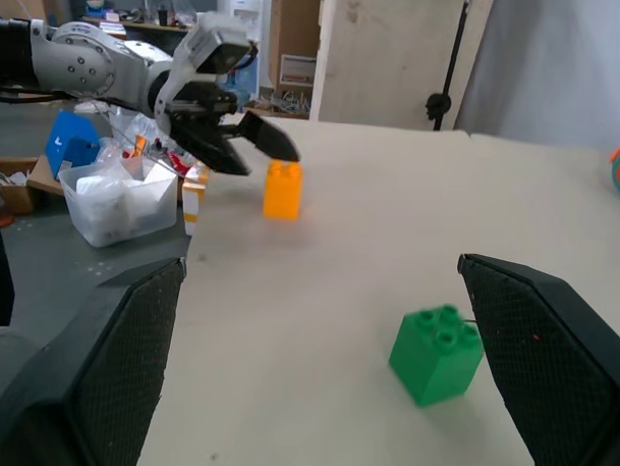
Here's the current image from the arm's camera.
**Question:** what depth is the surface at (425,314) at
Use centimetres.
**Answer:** 22.0 cm

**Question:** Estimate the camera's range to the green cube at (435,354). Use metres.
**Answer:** 0.204 m

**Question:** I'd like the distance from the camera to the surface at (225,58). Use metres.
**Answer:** 0.337 m

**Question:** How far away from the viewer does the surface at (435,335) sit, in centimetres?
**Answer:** 20.9 cm

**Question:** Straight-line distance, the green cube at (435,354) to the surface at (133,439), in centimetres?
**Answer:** 16.6 cm

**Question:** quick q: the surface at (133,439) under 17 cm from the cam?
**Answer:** yes

